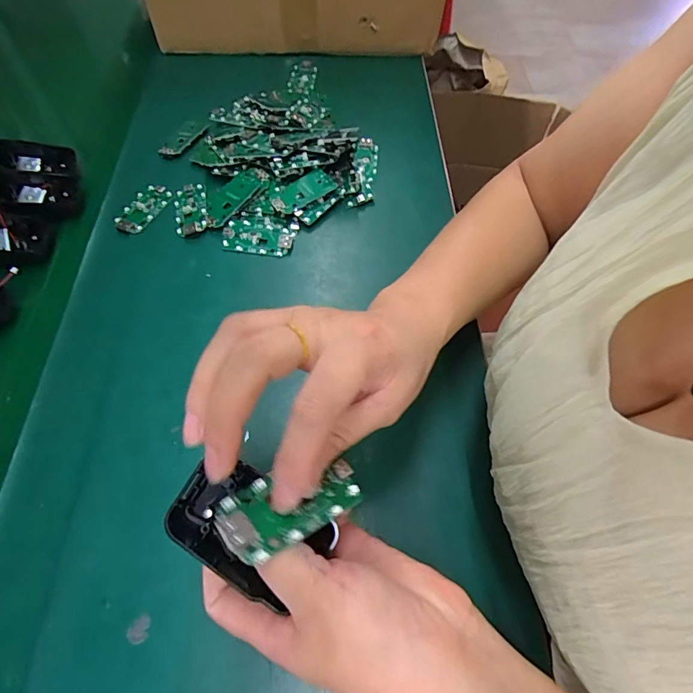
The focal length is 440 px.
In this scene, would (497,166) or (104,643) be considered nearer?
(104,643)

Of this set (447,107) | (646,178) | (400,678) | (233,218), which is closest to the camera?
(400,678)

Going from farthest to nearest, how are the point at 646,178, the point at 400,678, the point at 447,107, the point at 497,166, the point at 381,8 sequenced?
the point at 497,166, the point at 447,107, the point at 381,8, the point at 646,178, the point at 400,678

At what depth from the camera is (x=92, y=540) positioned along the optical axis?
282 millimetres

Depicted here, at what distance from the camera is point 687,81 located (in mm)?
188

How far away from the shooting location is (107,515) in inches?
11.40

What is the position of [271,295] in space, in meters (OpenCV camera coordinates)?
(-0.066, -0.044, 0.383)

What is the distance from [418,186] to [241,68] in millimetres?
303

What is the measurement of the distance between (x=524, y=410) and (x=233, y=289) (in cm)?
27.3

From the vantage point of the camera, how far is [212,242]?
0.406 metres

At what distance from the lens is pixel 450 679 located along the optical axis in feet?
0.503

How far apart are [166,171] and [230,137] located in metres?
0.075

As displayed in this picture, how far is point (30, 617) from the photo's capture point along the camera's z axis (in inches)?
10.25

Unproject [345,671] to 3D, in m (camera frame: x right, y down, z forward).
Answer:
(0.000, 0.116, 0.157)

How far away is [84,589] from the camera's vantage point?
0.268m

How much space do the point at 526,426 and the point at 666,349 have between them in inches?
2.40

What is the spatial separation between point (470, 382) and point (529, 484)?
15.5 centimetres

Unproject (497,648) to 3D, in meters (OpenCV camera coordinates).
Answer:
(0.059, 0.118, 0.171)

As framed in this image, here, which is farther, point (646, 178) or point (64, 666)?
point (64, 666)

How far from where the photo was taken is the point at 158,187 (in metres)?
0.437

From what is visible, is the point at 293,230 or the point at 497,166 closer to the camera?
the point at 293,230

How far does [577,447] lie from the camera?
0.169m

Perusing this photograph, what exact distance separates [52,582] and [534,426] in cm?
29.5
